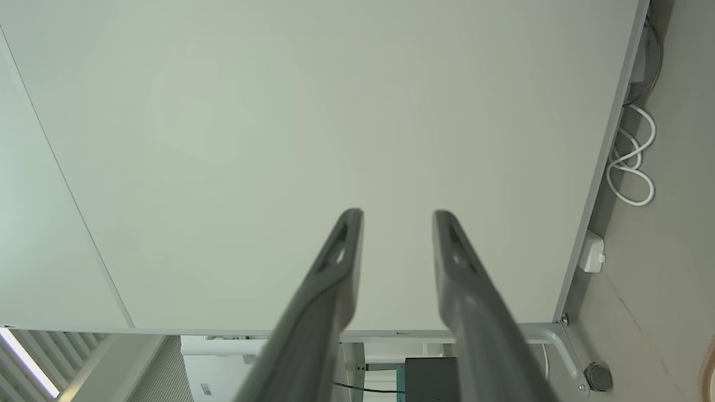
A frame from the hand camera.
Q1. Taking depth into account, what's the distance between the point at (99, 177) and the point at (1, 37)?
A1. 11.7 inches

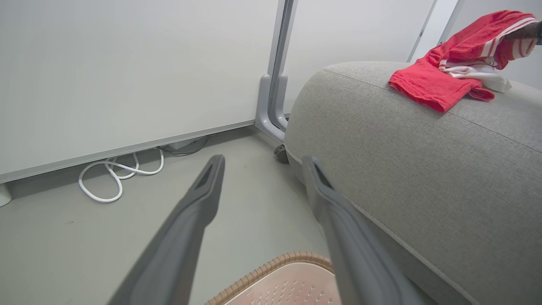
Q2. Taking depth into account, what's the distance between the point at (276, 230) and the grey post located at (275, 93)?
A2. 18.4 inches

